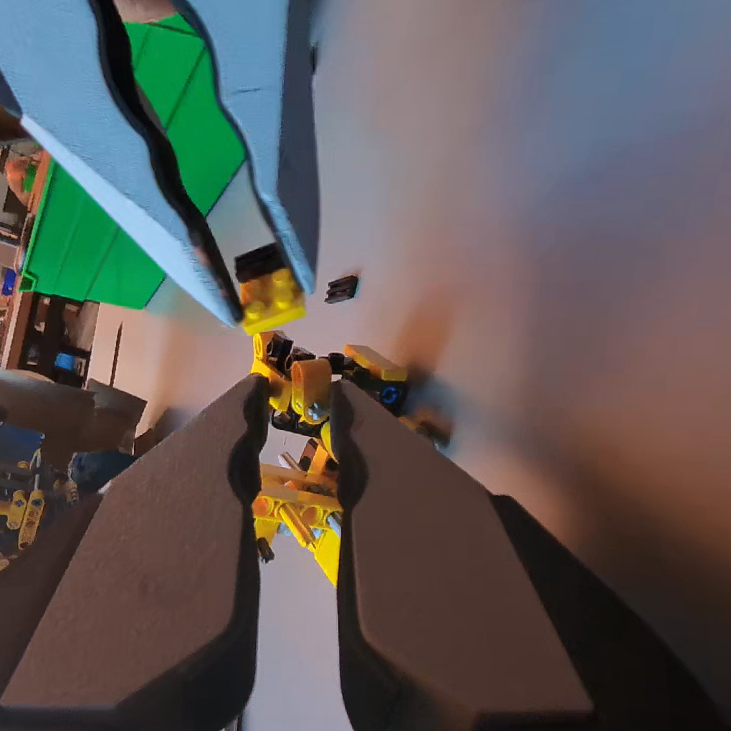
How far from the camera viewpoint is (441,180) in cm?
19.2

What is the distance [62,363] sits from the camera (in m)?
2.21

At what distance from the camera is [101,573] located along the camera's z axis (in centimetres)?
7.3

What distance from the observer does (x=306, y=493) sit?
0.16m

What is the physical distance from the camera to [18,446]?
11.71 inches

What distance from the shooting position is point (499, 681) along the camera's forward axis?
0.06 metres
